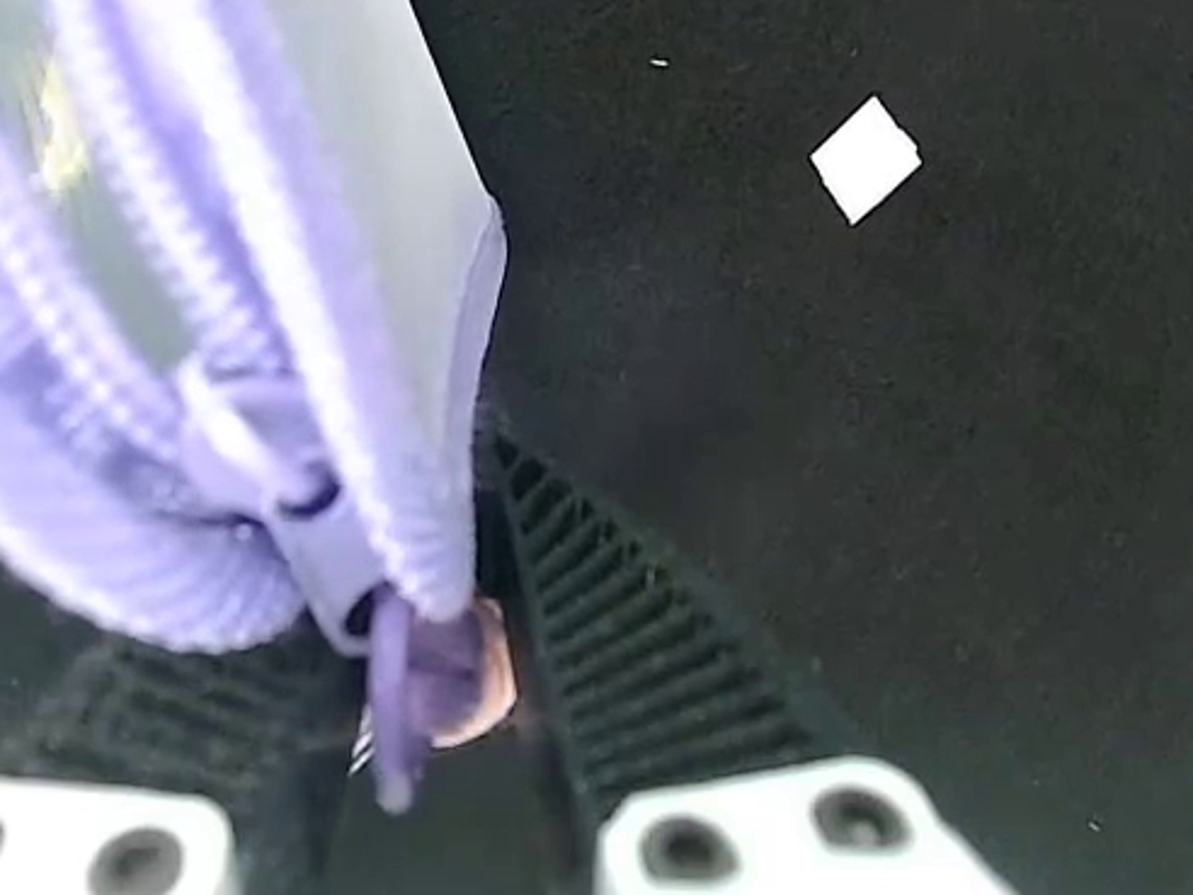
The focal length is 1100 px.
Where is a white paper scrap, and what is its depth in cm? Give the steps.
Pixel: (864, 156)
Endpoints: (826, 193), (903, 126)
Size in pixels = √((903 - 826)² + (193 - 126)²) = 102 px
True size ≈ 2.5 cm
Distance from the camera = focal length · true size / size in pixels = 1100 · 2.5 / 102 = 27.0 cm
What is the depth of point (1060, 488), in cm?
29.6
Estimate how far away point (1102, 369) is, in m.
0.292
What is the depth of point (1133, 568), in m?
0.301
